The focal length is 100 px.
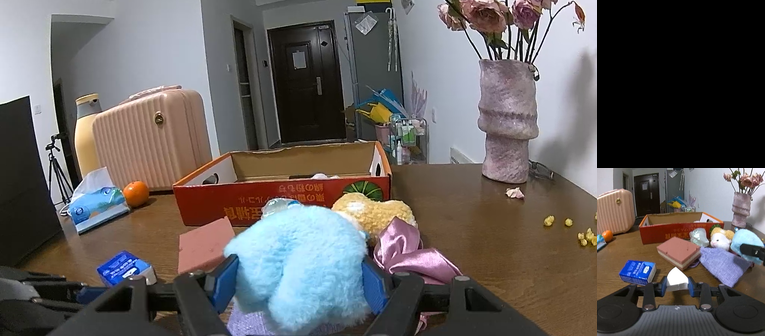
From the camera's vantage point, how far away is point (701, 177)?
137.8cm

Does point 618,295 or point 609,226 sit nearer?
point 618,295

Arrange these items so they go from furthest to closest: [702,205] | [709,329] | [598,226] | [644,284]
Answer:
1. [702,205]
2. [598,226]
3. [644,284]
4. [709,329]

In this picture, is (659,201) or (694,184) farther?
(659,201)

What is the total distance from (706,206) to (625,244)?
1478 millimetres

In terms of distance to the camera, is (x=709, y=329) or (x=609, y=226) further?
(x=609, y=226)

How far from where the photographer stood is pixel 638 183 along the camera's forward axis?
3.351 meters

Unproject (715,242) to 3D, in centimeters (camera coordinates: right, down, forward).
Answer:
(10.2, -2.8, 27.7)

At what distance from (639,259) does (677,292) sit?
0.159m

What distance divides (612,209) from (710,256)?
48.2cm

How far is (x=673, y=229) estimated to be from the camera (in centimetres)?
33.2

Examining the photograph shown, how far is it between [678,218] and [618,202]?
1.127 feet

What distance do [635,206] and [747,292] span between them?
4.983 m

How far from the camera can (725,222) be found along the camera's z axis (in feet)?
2.109

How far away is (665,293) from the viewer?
0.177 meters

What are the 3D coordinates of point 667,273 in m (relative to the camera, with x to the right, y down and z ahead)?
(-0.031, 0.050, 0.225)

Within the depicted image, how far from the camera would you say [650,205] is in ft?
13.584

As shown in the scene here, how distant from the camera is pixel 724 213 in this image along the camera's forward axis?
104.8 cm

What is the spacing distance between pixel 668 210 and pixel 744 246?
3022 mm

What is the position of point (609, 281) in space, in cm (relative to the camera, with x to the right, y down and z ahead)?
(-18.0, 7.3, 19.0)

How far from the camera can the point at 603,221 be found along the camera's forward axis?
1.215 feet

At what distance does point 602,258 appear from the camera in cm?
26.8

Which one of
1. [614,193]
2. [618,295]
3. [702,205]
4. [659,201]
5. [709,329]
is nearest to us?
[709,329]
